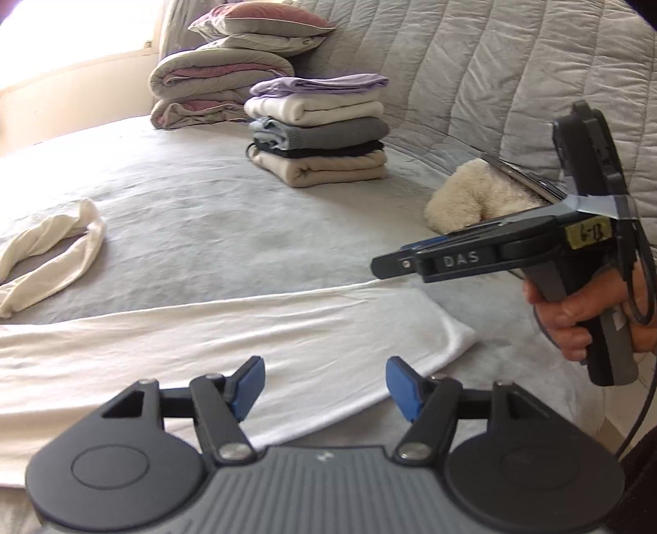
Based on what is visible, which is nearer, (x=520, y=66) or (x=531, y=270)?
(x=531, y=270)

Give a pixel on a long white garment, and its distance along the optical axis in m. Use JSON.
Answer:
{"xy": [230, 329], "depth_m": 0.209}

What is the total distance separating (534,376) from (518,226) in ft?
0.452

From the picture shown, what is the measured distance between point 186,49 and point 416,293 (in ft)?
8.176

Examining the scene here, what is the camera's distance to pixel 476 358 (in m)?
0.216

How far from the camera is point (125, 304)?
0.214 metres

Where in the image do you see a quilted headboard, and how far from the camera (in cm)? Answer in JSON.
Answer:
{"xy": [493, 82], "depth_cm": 46.8}

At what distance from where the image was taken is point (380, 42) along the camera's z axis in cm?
69.0

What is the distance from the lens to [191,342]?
0.193 meters

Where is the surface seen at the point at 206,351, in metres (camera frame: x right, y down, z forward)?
(-0.078, 0.041, 0.190)

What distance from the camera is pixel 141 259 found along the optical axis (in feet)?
0.873

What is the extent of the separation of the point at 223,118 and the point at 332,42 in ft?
1.595

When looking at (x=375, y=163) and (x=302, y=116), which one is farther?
(x=375, y=163)

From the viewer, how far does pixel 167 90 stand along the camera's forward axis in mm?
734

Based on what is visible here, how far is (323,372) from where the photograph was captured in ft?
0.632

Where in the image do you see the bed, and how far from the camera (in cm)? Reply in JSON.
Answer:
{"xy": [246, 214], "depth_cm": 36.2}

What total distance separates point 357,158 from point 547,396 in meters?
0.434

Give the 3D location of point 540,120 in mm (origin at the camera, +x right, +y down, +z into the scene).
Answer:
(411, -321, 407)

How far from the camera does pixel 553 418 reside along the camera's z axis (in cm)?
6.0
